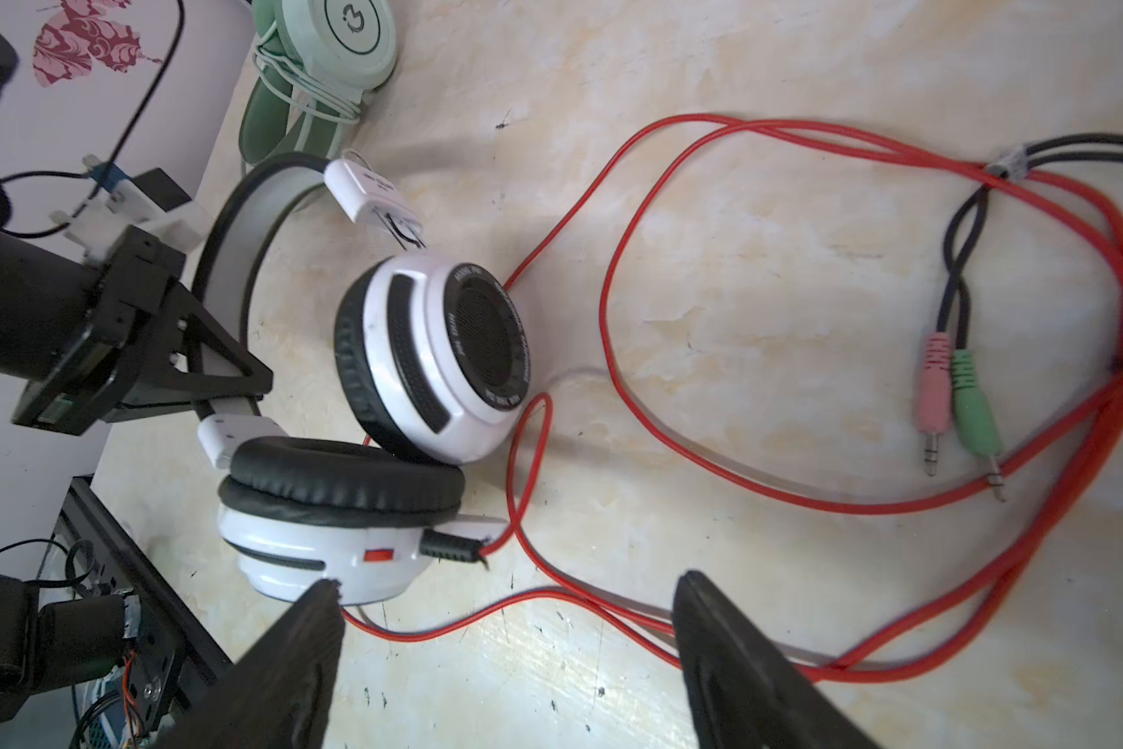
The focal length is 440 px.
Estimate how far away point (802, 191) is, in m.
0.204
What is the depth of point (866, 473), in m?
0.167
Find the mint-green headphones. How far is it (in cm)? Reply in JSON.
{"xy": [324, 54], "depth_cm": 36.7}
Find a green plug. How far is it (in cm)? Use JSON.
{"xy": [973, 416], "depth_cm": 15.0}
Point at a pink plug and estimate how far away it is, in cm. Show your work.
Pixel: (934, 380)
Edge pixels: (932, 475), (936, 332)
Apparent size = √((936 - 932)² + (475 - 332)²) = 143 px
Real size ≈ 4.8 cm
Distance = focal length · real size / apparent size = 440 · 4.8 / 143 = 14.8 cm
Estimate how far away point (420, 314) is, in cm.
17.2
